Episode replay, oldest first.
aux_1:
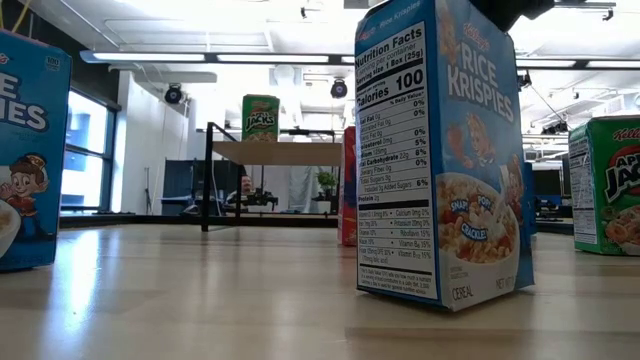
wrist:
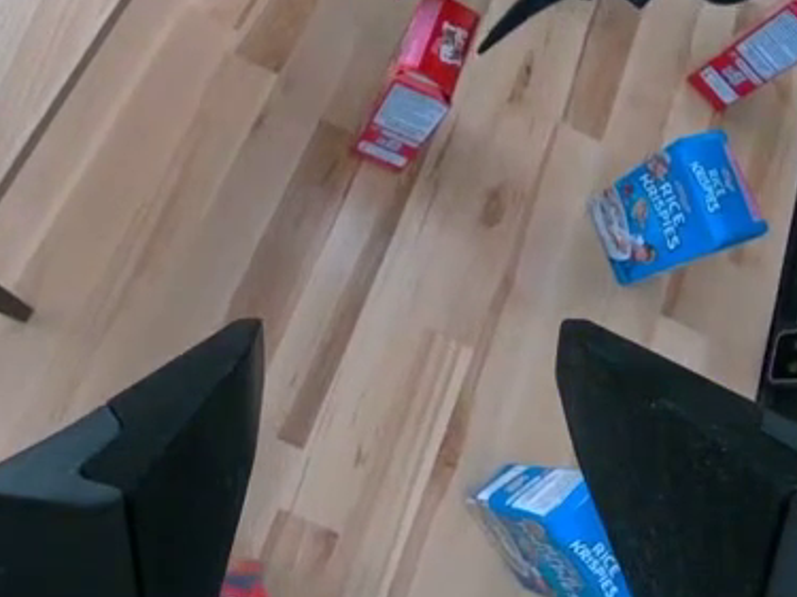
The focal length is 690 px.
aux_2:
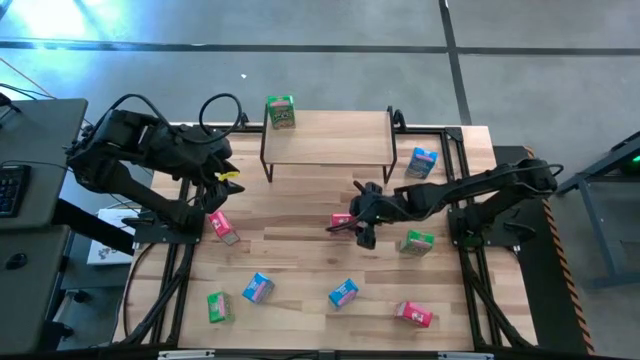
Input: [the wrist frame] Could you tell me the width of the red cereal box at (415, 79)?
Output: approximately 3.9 centimetres
